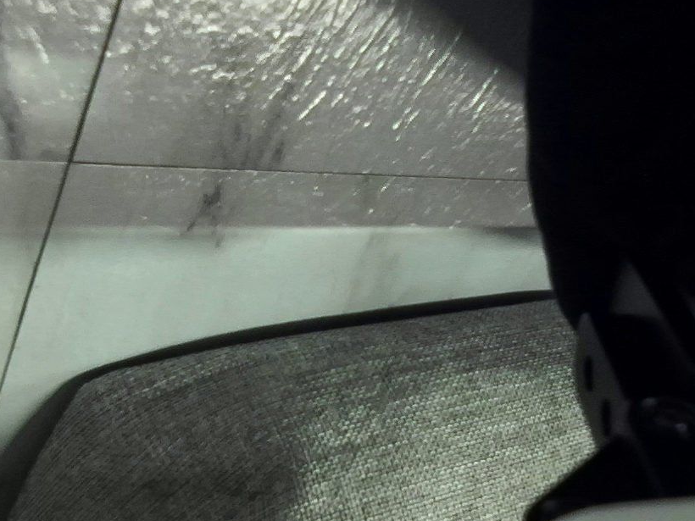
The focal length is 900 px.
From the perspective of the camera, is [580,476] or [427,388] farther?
[427,388]

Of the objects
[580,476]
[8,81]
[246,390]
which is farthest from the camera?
[246,390]

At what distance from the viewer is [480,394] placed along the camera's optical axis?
276mm

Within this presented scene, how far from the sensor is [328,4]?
0.213m

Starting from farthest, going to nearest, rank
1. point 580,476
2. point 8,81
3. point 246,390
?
point 246,390
point 8,81
point 580,476

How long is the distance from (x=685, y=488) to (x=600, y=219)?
6.3 centimetres

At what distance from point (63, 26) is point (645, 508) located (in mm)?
153

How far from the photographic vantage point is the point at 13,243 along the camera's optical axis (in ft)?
0.723

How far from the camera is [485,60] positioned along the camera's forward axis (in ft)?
0.834

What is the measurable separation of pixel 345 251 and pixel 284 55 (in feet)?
0.278

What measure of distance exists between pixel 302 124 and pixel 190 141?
0.102ft

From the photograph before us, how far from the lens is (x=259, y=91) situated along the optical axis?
22.3cm

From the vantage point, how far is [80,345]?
0.853ft

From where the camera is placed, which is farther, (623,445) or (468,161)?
(468,161)

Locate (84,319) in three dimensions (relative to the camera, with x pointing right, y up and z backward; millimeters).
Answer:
(-73, -17, -253)

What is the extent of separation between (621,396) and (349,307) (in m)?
0.194

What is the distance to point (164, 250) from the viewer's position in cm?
24.8

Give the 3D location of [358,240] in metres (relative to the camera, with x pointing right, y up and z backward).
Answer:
(0.004, 0.006, -0.287)

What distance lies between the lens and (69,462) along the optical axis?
25.9 centimetres

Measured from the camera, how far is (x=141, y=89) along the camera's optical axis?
0.205m

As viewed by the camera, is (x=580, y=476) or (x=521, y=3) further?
(x=521, y=3)

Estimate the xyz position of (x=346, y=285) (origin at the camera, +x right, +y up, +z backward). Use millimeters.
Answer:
(0, -8, -302)

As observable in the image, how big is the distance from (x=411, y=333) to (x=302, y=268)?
4.4 centimetres
